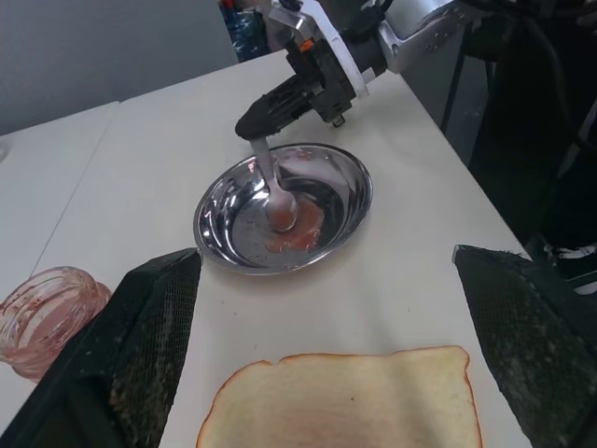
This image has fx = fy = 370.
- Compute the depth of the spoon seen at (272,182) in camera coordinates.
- ~305mm
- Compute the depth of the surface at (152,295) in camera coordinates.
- ~69mm
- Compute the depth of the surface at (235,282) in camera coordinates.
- ~264mm
